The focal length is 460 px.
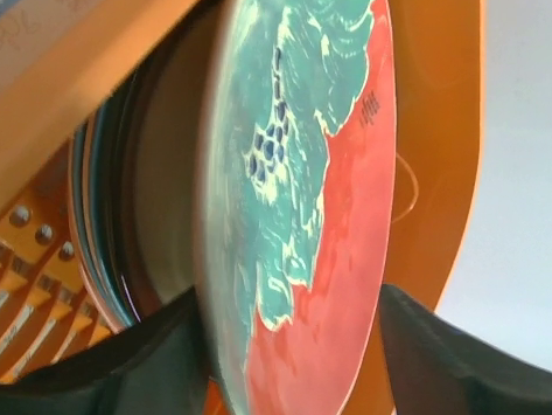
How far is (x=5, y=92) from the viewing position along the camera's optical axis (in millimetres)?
68

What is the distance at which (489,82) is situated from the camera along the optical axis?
0.339m

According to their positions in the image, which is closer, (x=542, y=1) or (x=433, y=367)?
(x=433, y=367)

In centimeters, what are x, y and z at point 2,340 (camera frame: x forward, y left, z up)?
(21.9, 12.9, -6.3)

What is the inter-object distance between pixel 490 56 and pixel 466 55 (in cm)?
9.1

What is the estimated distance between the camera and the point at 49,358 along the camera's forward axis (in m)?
0.240

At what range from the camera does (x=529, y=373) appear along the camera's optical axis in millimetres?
72

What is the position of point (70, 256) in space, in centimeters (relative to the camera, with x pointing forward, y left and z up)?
(24.9, 11.0, -2.6)

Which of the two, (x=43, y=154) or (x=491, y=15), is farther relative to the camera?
(x=491, y=15)

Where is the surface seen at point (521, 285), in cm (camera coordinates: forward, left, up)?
(53.8, -30.1, -9.6)

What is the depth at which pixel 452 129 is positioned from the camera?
29.3cm

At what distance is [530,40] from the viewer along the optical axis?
0.298 meters

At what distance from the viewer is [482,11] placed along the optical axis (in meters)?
0.225

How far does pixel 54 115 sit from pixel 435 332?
0.270ft

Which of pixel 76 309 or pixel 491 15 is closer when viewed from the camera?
pixel 76 309

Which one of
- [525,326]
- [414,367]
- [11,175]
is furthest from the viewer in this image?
[525,326]

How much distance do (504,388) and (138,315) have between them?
0.142 metres

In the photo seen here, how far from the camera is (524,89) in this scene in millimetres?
328

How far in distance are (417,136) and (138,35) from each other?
0.871 feet

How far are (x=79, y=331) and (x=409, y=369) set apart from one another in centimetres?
20.6

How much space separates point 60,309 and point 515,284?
51.0cm

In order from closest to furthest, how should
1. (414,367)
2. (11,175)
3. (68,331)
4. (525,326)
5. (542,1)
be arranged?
(11,175) → (414,367) → (68,331) → (542,1) → (525,326)

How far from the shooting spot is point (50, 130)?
0.225 ft
